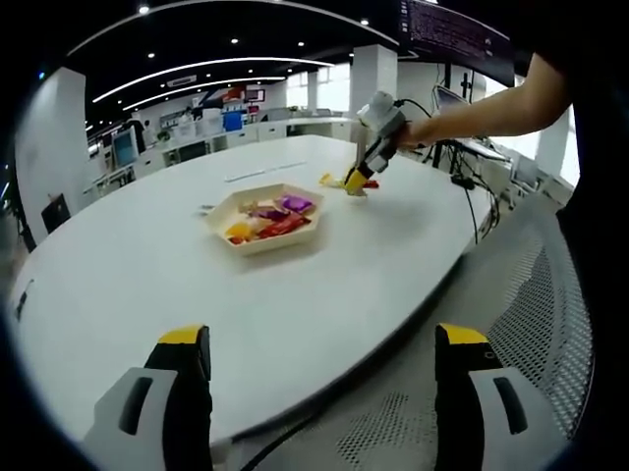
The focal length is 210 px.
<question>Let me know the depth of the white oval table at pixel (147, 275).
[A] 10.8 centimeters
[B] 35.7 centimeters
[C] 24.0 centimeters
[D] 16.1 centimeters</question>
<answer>C</answer>
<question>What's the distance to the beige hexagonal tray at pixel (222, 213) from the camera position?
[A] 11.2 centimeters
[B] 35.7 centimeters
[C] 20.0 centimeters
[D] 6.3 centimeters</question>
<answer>B</answer>
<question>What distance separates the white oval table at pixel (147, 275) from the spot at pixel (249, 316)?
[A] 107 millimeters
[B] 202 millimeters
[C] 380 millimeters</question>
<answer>B</answer>
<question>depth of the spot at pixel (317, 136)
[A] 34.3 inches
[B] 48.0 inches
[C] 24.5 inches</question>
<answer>B</answer>
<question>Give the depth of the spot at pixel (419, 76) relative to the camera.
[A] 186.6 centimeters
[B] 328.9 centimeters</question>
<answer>B</answer>
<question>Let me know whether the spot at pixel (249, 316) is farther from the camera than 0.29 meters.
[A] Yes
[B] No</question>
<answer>B</answer>
